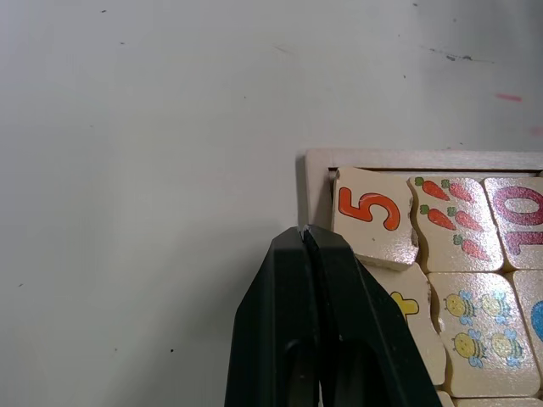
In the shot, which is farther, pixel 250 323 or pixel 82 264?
pixel 82 264

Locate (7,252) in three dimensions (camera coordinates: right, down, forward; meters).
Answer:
(-0.087, 0.016, 0.107)

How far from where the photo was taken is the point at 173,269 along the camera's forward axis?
108 millimetres

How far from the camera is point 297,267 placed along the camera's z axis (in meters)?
0.073

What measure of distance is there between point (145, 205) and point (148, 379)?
0.055 metres

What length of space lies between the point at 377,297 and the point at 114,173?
0.328 ft

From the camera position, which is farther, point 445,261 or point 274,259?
point 445,261

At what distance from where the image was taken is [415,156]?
0.426 ft

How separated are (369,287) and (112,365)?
0.077m

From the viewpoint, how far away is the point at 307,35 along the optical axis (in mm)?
157

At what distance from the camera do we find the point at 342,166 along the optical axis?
4.98 inches

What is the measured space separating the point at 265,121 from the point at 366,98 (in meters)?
0.046

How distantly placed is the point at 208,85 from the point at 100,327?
10.0 cm

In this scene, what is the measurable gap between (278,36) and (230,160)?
0.236ft

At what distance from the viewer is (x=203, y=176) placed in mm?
123

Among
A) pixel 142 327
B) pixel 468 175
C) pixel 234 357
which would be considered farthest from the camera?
pixel 468 175

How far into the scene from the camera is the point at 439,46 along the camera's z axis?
0.160 metres

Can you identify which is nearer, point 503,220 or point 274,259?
point 274,259

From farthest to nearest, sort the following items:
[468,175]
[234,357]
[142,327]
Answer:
1. [468,175]
2. [142,327]
3. [234,357]

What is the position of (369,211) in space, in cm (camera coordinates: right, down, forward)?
(3.4, 0.3, 11.7)

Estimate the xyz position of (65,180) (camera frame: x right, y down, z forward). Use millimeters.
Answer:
(-75, -8, 119)

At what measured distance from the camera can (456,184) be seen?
12.3cm

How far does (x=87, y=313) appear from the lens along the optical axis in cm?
10.1
